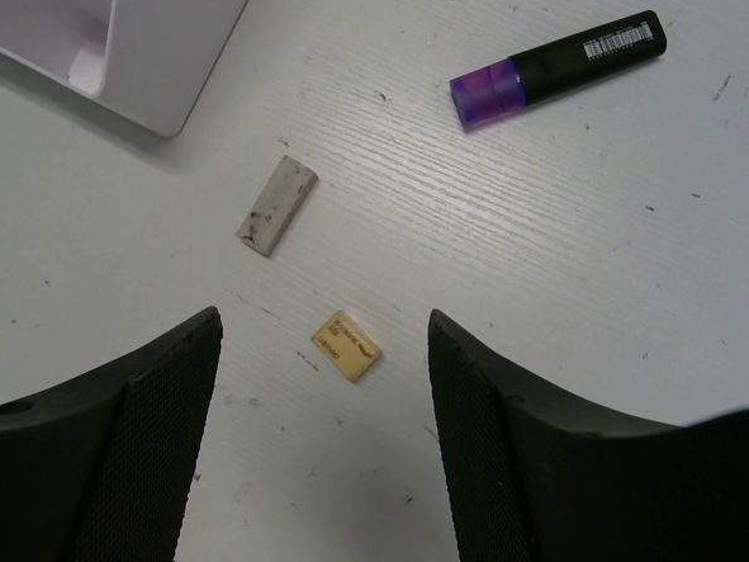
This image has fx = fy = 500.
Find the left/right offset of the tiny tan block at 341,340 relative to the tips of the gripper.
Right by 5 mm
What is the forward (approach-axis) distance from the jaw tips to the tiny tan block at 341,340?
54 mm
